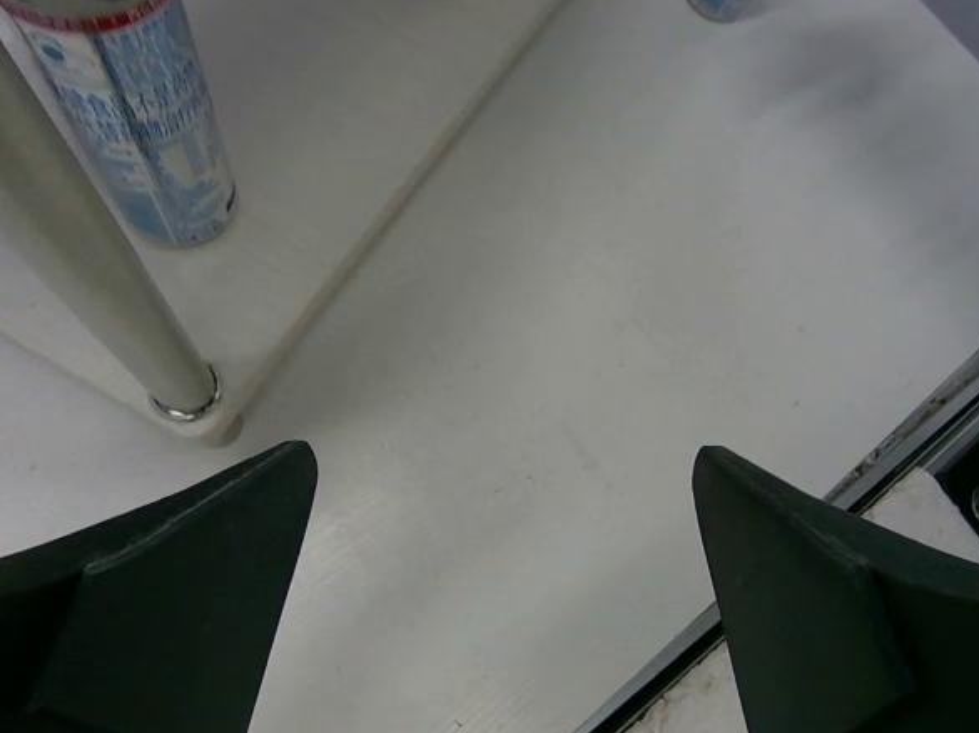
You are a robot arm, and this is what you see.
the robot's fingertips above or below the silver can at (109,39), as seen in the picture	below
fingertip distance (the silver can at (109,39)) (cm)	17.8
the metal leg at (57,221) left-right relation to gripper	left
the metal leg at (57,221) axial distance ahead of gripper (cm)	3.4
